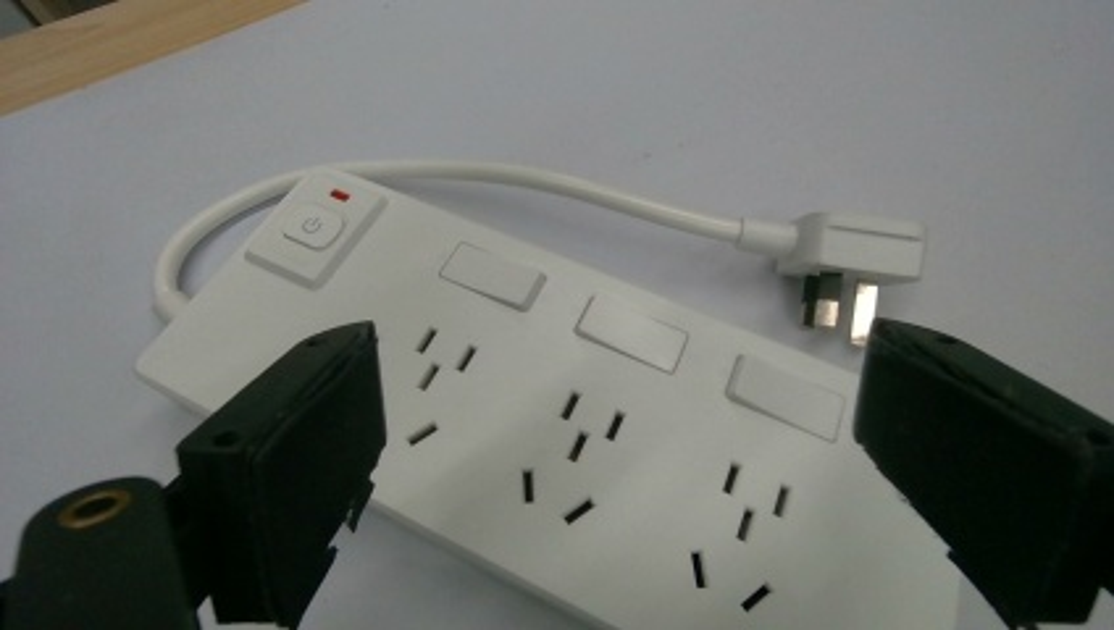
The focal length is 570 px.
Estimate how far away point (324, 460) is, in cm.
7.6
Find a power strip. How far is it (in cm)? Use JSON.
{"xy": [550, 421], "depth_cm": 14.8}
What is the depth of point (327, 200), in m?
0.181
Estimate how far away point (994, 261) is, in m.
0.202
